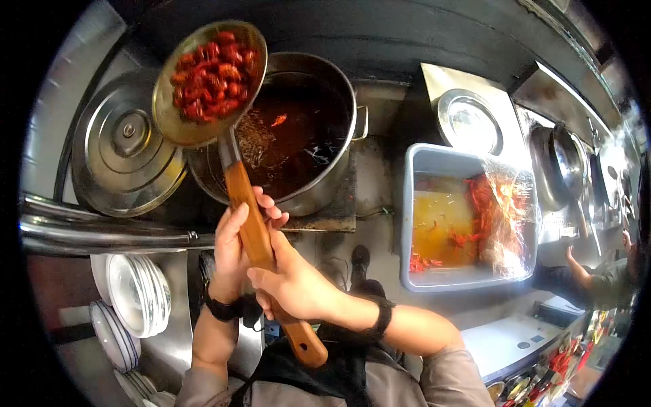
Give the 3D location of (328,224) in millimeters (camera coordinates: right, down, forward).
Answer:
(-41, 96, 957)

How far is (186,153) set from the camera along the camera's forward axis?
1.662 feet

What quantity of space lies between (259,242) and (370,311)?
155 millimetres

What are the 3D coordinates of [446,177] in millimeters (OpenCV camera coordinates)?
(388, -94, 668)

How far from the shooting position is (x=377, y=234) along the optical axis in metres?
1.441

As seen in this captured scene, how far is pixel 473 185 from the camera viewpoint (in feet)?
1.991

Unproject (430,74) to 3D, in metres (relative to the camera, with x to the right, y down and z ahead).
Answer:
(0.389, -0.541, 0.692)

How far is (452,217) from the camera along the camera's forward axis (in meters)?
0.625

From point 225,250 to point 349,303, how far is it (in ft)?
0.571

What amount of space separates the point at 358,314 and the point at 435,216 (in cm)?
51.1

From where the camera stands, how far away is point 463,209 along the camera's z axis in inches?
25.30

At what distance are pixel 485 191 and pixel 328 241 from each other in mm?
1021

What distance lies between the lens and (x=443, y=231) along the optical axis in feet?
1.977

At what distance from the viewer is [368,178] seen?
4.555 ft

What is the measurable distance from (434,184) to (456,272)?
29.7 centimetres

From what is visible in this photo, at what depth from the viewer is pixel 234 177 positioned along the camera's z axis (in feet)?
0.898

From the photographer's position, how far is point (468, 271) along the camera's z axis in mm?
527
